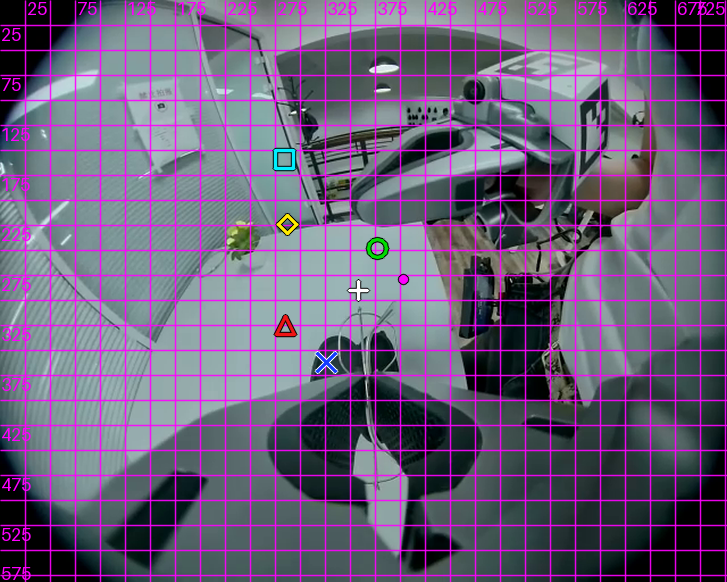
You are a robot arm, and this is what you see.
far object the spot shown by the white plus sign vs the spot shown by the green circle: spot shown by the green circle
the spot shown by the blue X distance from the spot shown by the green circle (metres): 0.333
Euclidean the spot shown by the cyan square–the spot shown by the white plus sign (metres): 1.856
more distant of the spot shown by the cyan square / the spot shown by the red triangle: spot shown by the cyan square
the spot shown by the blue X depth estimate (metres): 0.278
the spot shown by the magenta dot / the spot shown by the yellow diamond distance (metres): 1.794
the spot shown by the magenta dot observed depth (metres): 0.393
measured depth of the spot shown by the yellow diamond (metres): 1.743
